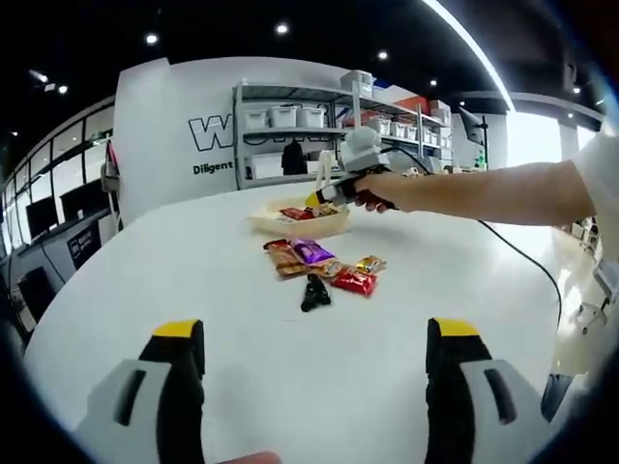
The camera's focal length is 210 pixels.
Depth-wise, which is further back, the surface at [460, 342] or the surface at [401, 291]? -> The surface at [401, 291].
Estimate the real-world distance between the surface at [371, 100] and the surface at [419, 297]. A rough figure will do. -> ~306 centimeters.
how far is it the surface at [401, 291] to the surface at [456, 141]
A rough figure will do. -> ~549 centimeters.
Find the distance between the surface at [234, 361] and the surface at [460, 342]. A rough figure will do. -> ~15 centimeters.
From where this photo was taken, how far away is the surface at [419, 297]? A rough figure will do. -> ~18 centimeters.
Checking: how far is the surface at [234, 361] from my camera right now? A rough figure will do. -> ~12 centimeters.
